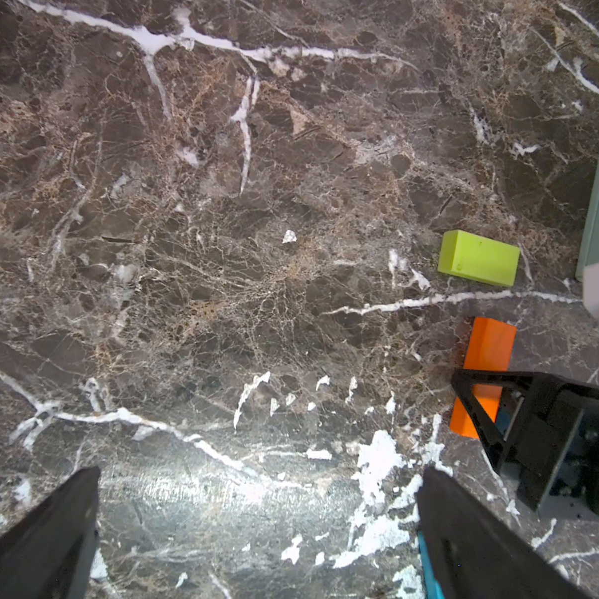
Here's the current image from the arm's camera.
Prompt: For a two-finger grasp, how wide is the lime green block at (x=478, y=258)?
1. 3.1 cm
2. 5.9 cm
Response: 1

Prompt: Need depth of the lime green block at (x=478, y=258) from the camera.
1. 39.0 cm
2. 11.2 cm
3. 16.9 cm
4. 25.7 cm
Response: 4

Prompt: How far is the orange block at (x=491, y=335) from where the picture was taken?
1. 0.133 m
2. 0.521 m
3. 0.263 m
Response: 3

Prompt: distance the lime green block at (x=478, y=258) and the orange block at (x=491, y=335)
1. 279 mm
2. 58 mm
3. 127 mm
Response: 2

